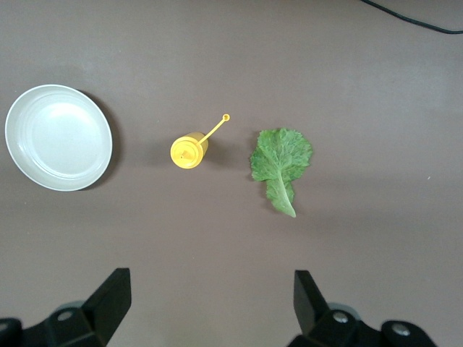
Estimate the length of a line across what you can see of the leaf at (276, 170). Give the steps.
Physical size ≈ 13.9 cm
Opposite edges: (269, 199), (288, 129)
Apparent size = sqrt((288 - 269)^2 + (199 - 129)^2) = 73 px
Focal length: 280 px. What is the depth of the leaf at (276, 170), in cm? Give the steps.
Distance = focal length * physical size / apparent size = 280 * 13.9 / 73 = 53.3 cm
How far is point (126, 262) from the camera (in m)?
0.599
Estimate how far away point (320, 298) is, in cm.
11.9
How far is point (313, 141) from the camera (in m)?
0.548
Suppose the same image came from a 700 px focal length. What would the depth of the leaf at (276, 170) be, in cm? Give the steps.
Distance = focal length * physical size / apparent size = 700 * 13.9 / 73 = 133.3 cm
